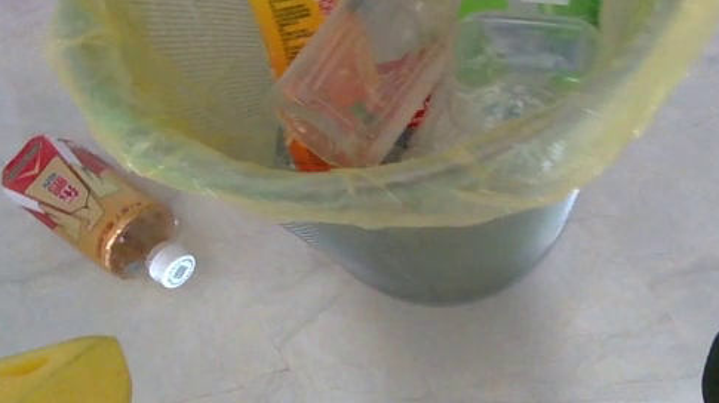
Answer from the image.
- To wedge a folded napkin into the gap between the red-labelled bottle near column 86, row 203 and the bag liner near column 384, row 187, which side of the red-labelled bottle near column 86, row 203 should it go against, from the camera's view: left or right?
1: left 2: right
- 2
- Passing an item from the spot of the bag liner near column 384, row 187 to the spot of the red-labelled bottle near column 86, row 203, which image direction does it move: left or right?
1: right 2: left
- 2
- Adding atmospheric haze in post, where far objects fade toward gray, which of the red-labelled bottle near column 86, row 203 or the bag liner near column 384, row 187 would fade more toward gray?
1: the red-labelled bottle 2: the bag liner
- 1
